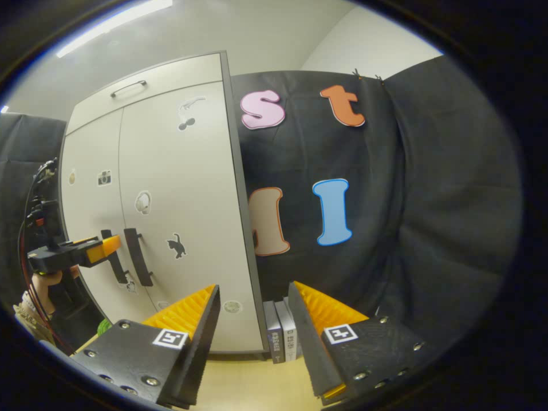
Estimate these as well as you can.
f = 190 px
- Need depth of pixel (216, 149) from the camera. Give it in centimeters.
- 31.6 centimeters
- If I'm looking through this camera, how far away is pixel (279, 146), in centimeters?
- 71.3 centimeters
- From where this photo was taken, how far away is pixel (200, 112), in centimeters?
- 30.5 centimeters
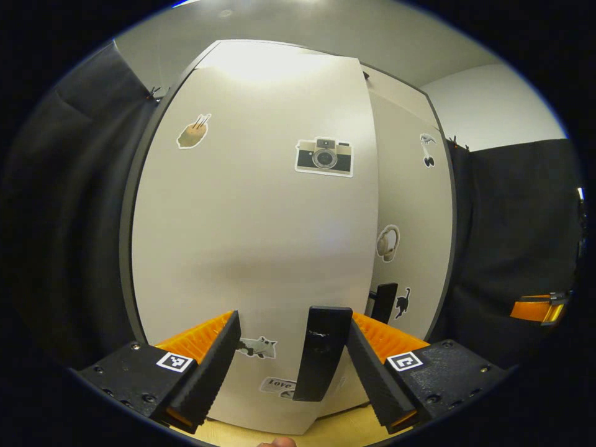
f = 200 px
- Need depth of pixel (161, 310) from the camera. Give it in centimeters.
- 14.4 centimeters
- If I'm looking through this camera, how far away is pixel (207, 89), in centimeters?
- 16.8 centimeters
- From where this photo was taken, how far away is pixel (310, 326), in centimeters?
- 13.8 centimeters
